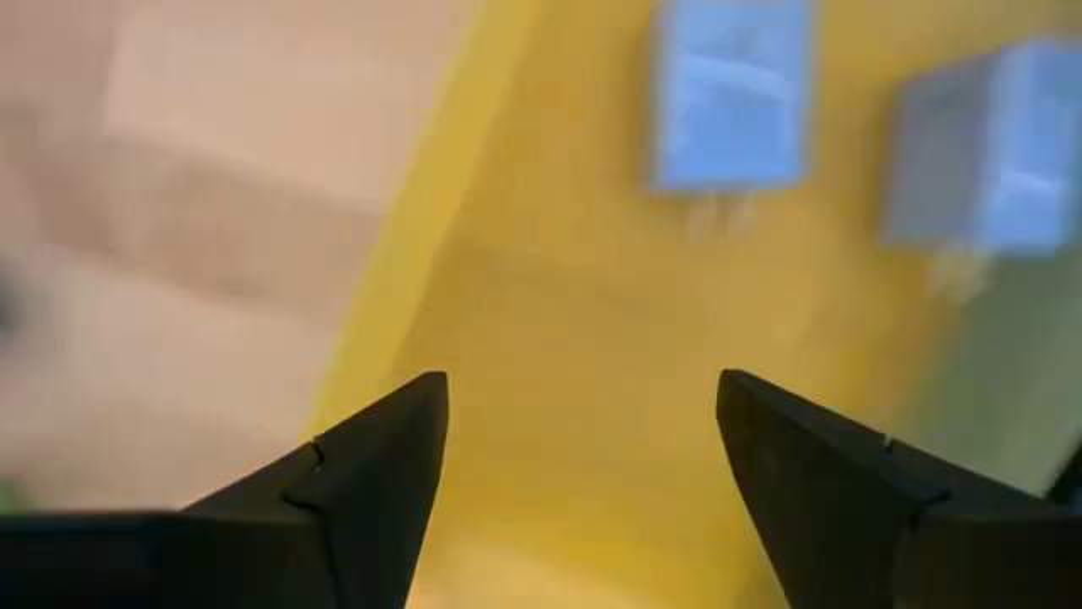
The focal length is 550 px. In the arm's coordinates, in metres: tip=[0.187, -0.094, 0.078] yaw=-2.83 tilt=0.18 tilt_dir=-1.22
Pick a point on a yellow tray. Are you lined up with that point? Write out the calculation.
Yellow tray: pixel (543, 290)
Going straight down, the gripper lands at: (572, 310)
Offset right in the picture ≈ -0.011 m
Offset up in the picture ≈ 0.008 m
Picture right, in the arm's axes = (cos(yaw), sin(yaw)) = (cos(-2.83), sin(-2.83)) = (-0.952, -0.307)
Picture up, in the arm's axes = (-sin(yaw), cos(yaw)) = (0.307, -0.952)
Move = offset right * picture right + offset up * picture up = -0.011 * (-0.952, -0.307) + 0.008 * (0.307, -0.952) = (0.013, -0.004) m
Target = tip + move = (0.187, -0.094) + (0.013, -0.004) = (0.200, -0.098) m
Length of the move = sqrt(0.013^2 + (-0.004)^2) = 0.014 m
Lined up (within 0.02 m)? 0.014 < 0.02, so yes
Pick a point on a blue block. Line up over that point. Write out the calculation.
Blue block: pixel (986, 192)
Going straight down, the gripper lands at: (572, 310)
Offset right in the picture ≈ 0.110 m
Offset up in the picture ≈ 0.042 m
Picture right, in the arm's axes = (cos(yaw), sin(yaw)) = (cos(-2.83), sin(-2.83)) = (-0.952, -0.307)
Picture up, in the arm's axes = (-sin(yaw), cos(yaw)) = (0.307, -0.952)
Move = offset right * picture right + offset up * picture up = 0.110 * (-0.952, -0.307) + 0.042 * (0.307, -0.952) = (-0.092, -0.074) m
Target = tip + move = (0.187, -0.094) + (-0.092, -0.074) = (0.095, -0.168) m
Length of the move = sqrt((-0.092)^2 + (-0.074)^2) = 0.118 m
Lined up to begin with (within 0.02 m)? 0.118 >= 0.02, so no
